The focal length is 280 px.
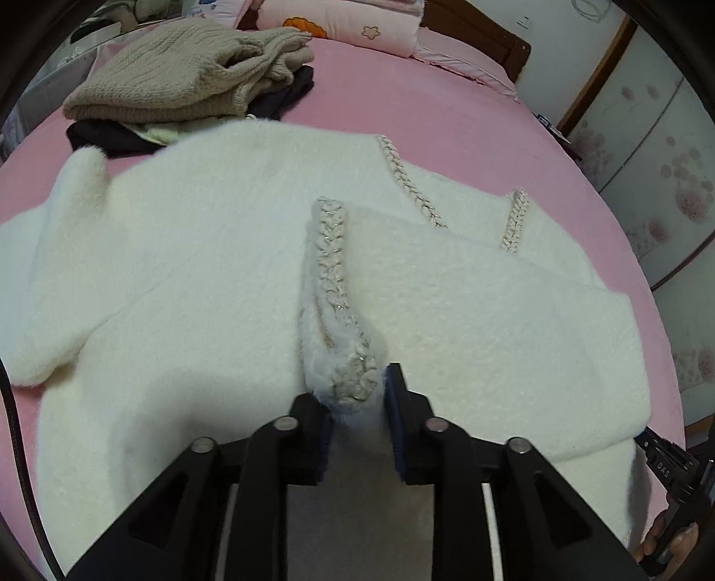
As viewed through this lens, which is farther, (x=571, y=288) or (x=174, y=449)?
(x=571, y=288)

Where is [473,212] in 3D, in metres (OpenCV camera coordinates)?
(0.112, -0.086, 0.235)

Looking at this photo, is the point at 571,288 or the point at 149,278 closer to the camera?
the point at 149,278

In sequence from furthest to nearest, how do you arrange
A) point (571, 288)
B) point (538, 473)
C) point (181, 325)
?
1. point (571, 288)
2. point (181, 325)
3. point (538, 473)

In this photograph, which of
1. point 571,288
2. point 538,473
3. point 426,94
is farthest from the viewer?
point 426,94

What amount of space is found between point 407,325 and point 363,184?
0.12m

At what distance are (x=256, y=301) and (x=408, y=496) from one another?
12.3cm

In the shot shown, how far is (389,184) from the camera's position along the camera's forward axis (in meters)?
0.21

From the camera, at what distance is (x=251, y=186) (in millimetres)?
171

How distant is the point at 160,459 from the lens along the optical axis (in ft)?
0.27

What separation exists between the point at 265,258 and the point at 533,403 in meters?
0.18

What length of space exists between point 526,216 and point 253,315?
0.972ft

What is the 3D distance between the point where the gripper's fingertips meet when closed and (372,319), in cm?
3.0

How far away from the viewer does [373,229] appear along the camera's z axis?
0.18 metres

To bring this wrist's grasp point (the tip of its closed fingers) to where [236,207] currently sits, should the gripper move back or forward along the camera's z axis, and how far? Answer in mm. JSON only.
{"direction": "forward", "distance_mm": 28}

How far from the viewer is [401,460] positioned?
0.233ft

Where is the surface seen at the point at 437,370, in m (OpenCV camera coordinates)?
(0.042, 0.035, 0.135)

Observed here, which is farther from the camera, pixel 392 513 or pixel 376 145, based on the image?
pixel 376 145

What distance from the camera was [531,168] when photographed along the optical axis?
42.5 cm

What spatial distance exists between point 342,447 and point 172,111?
294 mm

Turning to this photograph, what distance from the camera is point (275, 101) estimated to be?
0.23 meters

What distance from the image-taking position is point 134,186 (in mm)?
143

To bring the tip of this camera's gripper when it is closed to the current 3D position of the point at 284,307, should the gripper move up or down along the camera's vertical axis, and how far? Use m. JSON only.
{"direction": "up", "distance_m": 0.032}

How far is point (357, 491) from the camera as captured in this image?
10.0 cm

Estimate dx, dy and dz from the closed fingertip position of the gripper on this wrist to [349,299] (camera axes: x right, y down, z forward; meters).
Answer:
(-0.003, -0.037, 0.016)

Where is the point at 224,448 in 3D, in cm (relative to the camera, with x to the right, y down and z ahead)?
(-4.1, 4.5, 6.9)

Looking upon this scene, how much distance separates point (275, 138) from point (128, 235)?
0.14 meters
